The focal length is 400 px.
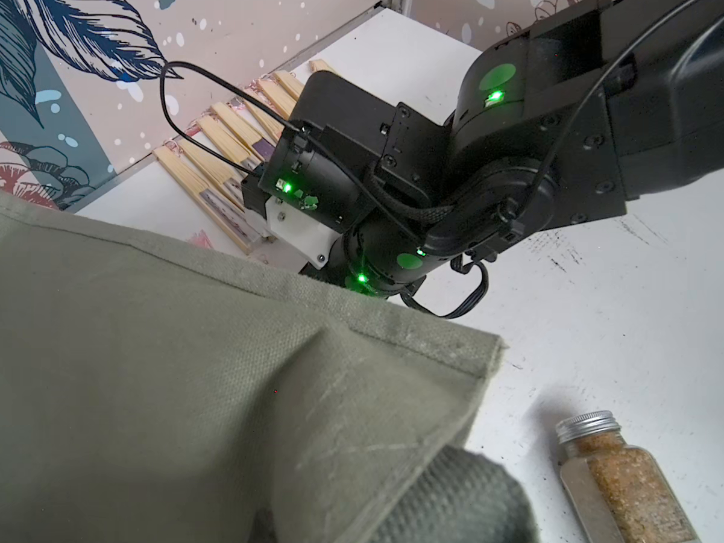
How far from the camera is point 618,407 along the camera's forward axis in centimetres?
40.2

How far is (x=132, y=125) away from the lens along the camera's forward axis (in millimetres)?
503

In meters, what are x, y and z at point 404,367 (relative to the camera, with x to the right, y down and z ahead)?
(0.010, 0.023, 0.103)

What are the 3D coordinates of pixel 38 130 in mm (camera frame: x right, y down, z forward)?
(-372, -154, 412)

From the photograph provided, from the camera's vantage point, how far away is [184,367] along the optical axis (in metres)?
0.114

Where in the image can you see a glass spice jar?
[636, 518]

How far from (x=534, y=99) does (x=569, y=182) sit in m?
0.035

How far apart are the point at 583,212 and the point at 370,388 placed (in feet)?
0.456

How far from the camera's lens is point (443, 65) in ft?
2.155

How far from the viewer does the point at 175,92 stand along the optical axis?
530mm

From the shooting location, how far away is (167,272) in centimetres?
13.9

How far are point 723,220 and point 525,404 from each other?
0.322 m

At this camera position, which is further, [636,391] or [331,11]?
[331,11]

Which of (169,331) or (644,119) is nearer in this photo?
(169,331)

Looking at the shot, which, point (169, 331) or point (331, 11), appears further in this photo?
point (331, 11)

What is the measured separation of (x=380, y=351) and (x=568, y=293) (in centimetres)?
40.5

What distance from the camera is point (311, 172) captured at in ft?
0.717

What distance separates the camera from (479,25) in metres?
0.731
